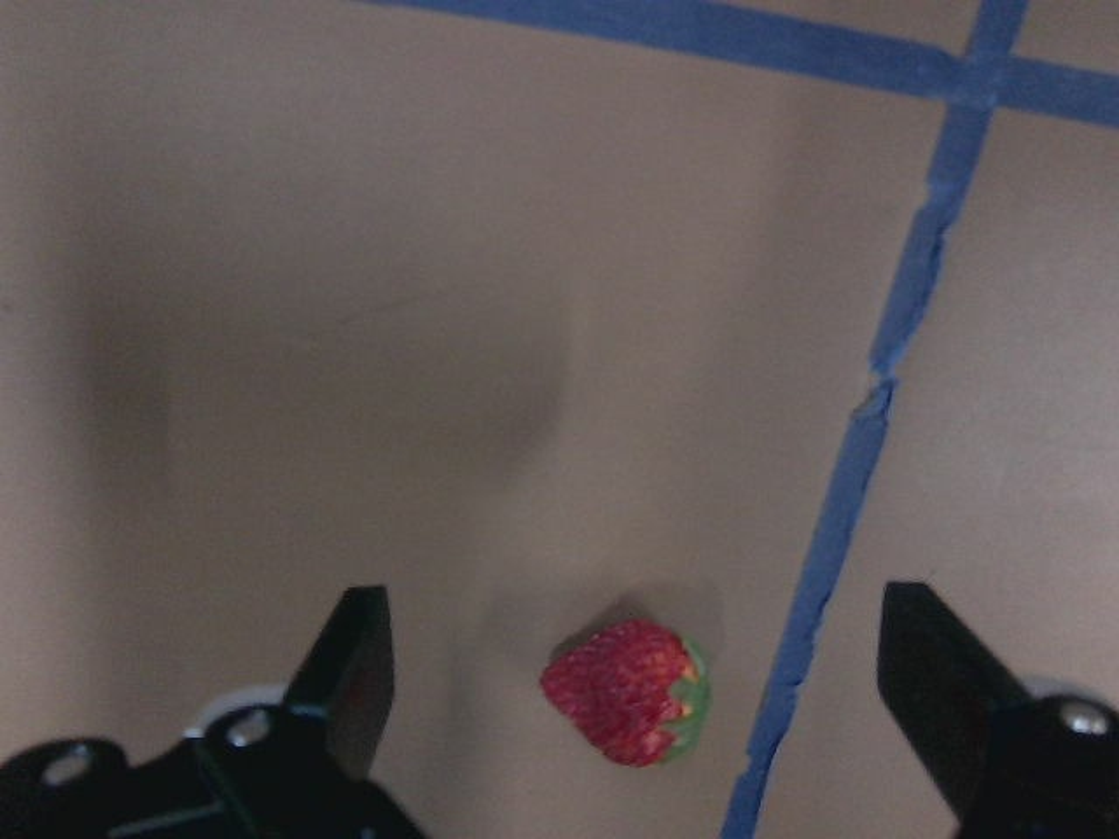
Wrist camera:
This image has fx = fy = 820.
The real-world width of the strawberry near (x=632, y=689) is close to 3.3 centimeters.
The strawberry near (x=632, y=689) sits 17.7 centimeters from the camera.
